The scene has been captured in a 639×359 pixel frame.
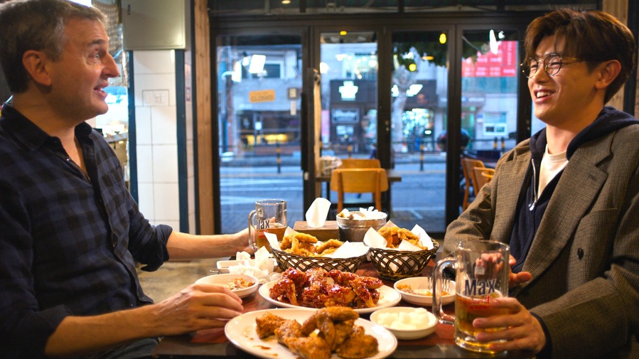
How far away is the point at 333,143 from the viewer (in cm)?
675

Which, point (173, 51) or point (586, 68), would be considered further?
point (173, 51)

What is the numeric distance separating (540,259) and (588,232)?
0.15m

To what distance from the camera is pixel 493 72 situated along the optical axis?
19.8 feet

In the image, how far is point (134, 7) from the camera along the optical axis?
4648mm

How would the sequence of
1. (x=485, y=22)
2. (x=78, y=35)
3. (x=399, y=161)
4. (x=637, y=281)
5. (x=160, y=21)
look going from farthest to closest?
(x=399, y=161), (x=485, y=22), (x=160, y=21), (x=78, y=35), (x=637, y=281)

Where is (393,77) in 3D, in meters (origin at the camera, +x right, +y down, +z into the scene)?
(0.82, -1.13, 5.90)

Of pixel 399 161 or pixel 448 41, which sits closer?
pixel 448 41

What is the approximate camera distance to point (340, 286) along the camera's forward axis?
1.24m

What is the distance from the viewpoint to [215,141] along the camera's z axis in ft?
19.3

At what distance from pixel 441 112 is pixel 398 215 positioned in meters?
1.50

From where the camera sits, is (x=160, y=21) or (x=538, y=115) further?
(x=160, y=21)

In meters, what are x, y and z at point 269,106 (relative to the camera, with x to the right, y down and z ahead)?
(-0.63, -0.91, 6.67)

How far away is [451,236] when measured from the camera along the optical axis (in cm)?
181

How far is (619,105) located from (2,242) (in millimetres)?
5860

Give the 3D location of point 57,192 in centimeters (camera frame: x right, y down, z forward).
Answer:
(-68, 3, 139)

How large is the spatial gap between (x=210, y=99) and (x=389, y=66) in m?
1.99

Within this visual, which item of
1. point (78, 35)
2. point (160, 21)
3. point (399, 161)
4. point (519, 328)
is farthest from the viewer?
point (399, 161)

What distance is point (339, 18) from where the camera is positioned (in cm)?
566

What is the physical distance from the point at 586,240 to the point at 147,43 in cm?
424

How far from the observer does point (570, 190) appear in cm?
146

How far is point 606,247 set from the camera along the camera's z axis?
1.35m

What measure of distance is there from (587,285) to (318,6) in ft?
16.2
